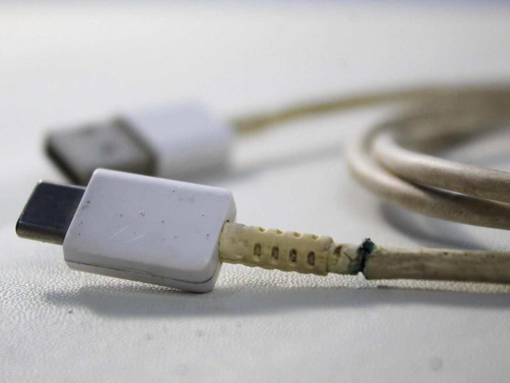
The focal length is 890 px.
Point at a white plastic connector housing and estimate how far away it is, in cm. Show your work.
Position in the image: (149, 230)
Edge pixels: (71, 224), (219, 235)
Apparent size = √((219 - 71)² + (235 - 224)²) = 148 px
Actual size ≈ 1.9 cm
Distance = focal length · actual size / apparent size = 890 · 1.9 / 148 = 11.4 cm
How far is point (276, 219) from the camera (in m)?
0.146
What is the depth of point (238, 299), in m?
0.115
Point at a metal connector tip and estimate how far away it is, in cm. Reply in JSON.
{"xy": [49, 212], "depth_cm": 11.8}
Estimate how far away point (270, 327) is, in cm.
10.9
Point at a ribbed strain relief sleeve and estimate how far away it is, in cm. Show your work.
Position in the image: (285, 251)
Edge pixels: (220, 241), (359, 262)
Apparent size = √((359 - 220)² + (262 - 241)²) = 141 px
Actual size ≈ 1.8 cm
Distance = focal length · actual size / apparent size = 890 · 1.8 / 141 = 11.4 cm
